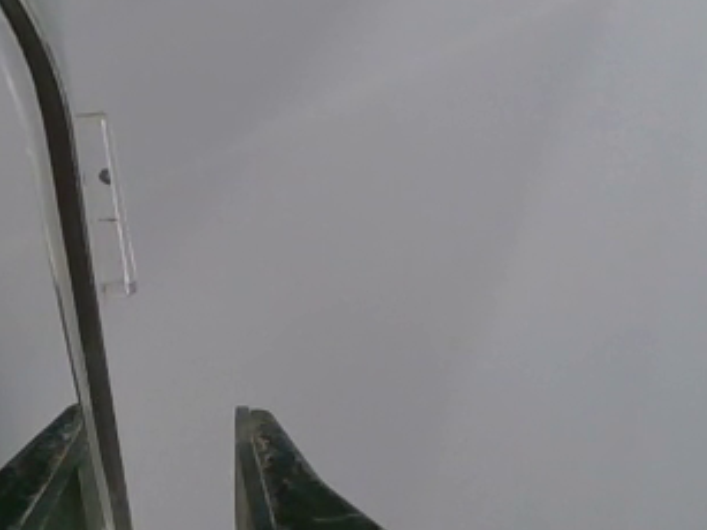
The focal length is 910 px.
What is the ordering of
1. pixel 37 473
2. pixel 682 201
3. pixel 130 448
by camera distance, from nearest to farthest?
pixel 37 473 → pixel 682 201 → pixel 130 448

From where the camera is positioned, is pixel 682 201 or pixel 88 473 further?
pixel 682 201

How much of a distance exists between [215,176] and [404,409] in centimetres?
28.3

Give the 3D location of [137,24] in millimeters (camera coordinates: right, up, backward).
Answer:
(-209, 232, -863)

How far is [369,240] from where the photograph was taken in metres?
0.858

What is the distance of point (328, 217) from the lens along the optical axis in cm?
86.1

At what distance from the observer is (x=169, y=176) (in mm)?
869

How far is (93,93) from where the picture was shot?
868 millimetres

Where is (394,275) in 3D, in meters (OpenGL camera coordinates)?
(0.036, -0.010, -0.855)

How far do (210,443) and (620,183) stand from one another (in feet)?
1.459

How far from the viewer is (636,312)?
0.836 metres

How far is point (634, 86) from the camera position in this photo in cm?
82.7

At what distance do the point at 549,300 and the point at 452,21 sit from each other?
26.2 centimetres

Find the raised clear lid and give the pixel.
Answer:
[67, 199]

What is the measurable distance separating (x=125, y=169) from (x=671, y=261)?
0.502 meters

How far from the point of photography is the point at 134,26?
2.832 ft

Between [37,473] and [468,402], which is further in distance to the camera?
[468,402]

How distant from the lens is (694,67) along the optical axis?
32.41 inches
